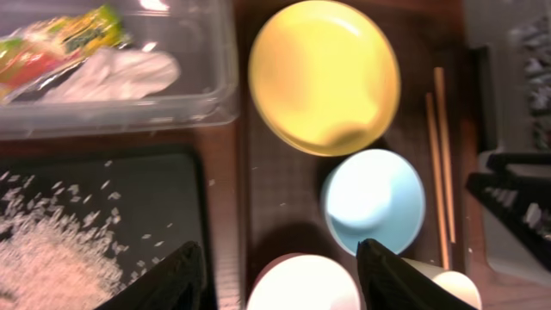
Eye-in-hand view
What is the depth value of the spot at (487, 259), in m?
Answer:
It's about 0.391 metres away.
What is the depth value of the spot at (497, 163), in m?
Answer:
It's about 0.261 metres away.
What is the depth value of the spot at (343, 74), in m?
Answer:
It's about 0.350 metres away.
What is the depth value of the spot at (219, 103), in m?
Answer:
It's about 0.312 metres away.
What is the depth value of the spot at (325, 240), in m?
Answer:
It's about 0.336 metres away.
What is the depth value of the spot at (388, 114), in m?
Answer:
It's about 0.346 metres away.
